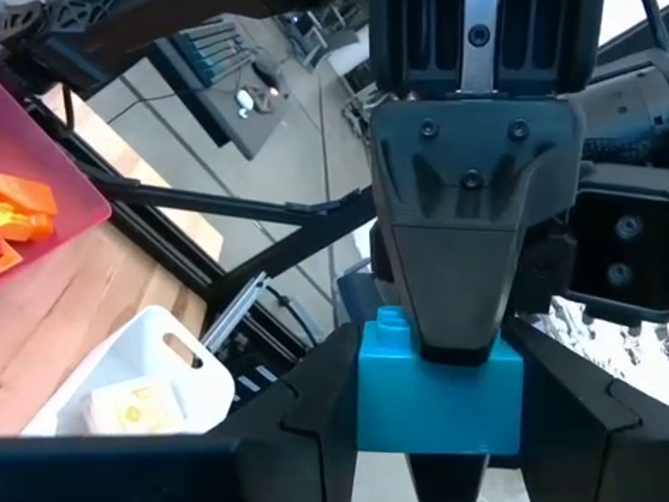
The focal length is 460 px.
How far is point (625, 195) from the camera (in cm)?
16.4
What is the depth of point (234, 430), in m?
0.06
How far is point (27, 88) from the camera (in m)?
0.52
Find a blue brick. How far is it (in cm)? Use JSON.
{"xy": [439, 409], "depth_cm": 8.6}
